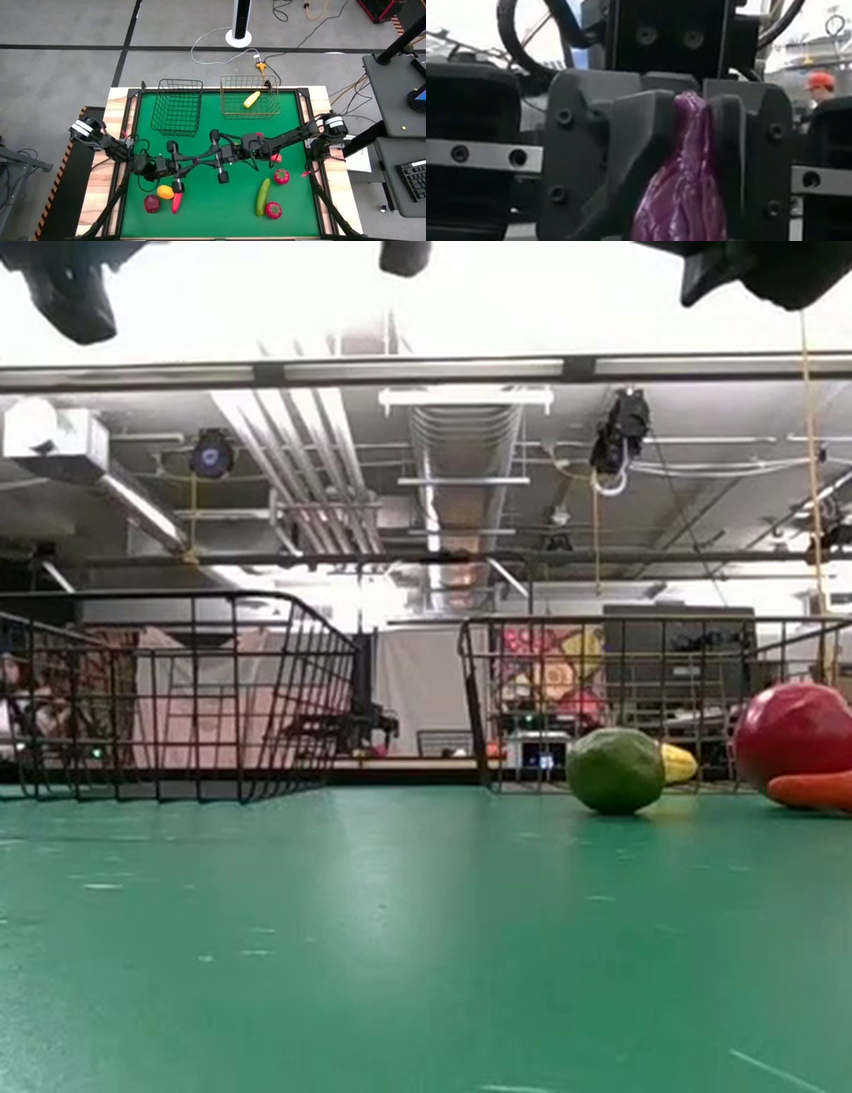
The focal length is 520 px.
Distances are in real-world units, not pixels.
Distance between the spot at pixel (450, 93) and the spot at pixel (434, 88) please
I get 6 mm.
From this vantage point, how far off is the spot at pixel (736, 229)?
Its depth is about 148 mm.
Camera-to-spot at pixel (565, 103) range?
155 mm, roughly.
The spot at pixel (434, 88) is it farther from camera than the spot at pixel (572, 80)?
yes
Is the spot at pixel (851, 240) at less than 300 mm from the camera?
yes
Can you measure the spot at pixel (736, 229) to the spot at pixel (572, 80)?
Just about 66 mm.
